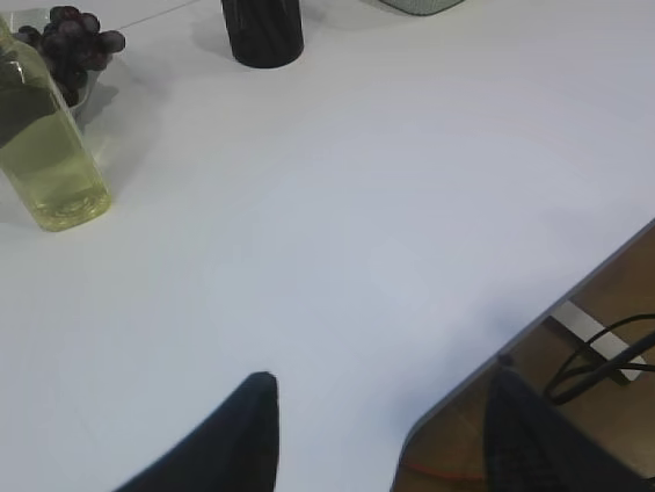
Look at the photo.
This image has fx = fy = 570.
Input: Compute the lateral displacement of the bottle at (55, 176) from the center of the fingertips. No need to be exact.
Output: Left 24 cm.
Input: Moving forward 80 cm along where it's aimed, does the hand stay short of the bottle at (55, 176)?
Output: No.
